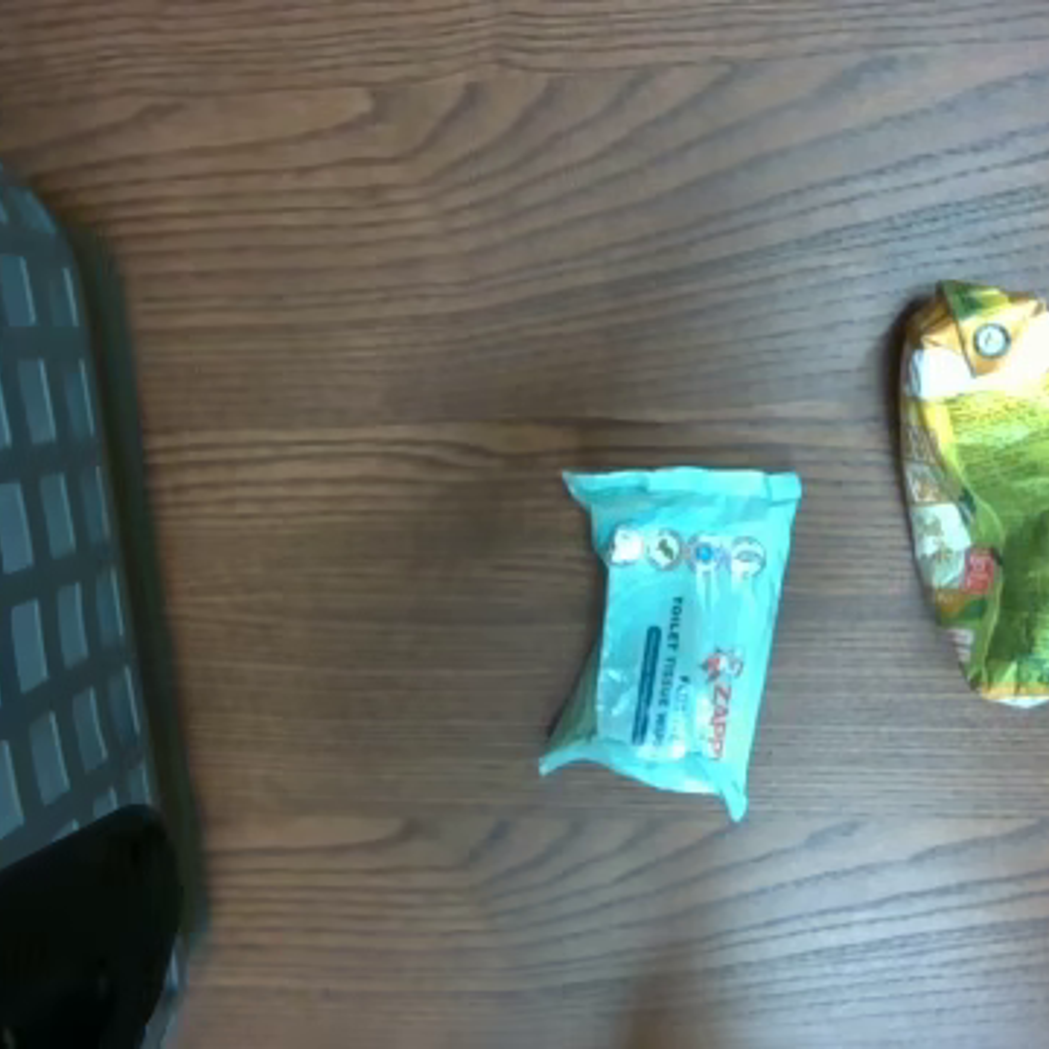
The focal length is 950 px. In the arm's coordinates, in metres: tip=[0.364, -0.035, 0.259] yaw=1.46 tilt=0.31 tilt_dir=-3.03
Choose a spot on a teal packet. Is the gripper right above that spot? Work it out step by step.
Teal packet: at (692, 525)
Spot straight below the gripper: (705, 516)
Offset right in the image ≈ -0.005 m
Offset up in the image ≈ -0.004 m
Image right, in the arm's axes = (cos(yaw), sin(yaw)) = (cos(1.46), sin(1.46)) = (0.111, 0.994)
Image up, in the arm's axes = (-sin(yaw), cos(yaw)) = (-0.994, 0.111)
Move = offset right × image right + offset up × image up = -0.005 × (0.111, 0.994) + (-0.004) × (-0.994, 0.111) = (0.003, -0.005) m
New position = tip + move = (0.364, -0.035) + (0.003, -0.005) = (0.367, -0.040) m
Distance to move = √(0.003² + (-0.005)²) = 0.006 m
Lined up (within 0.02 m)? 0.006 < 0.02, so yes
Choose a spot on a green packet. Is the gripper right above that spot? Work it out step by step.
Green packet: at (995, 394)
Spot straight below the gripper: (705, 516)
Offset right in the image ≈ 0.090 m
Offset up in the image ≈ 0.044 m
Image right, in the arm's axes = (cos(yaw), sin(yaw)) = (cos(1.46), sin(1.46)) = (0.111, 0.994)
Image up, in the arm's axes = (-sin(yaw), cos(yaw)) = (-0.994, 0.111)
Move = offset right × image right + offset up × image up = 0.090 × (0.111, 0.994) + 0.044 × (-0.994, 0.111) = (-0.034, 0.094) m
New position = tip + move = (0.364, -0.035) + (-0.034, 0.094) = (0.330, 0.059) m
Distance to move = √((-0.034)² + 0.094²) = 0.100 m
Lined up (within 0.02 m)? 0.100 ≥ 0.02, so no
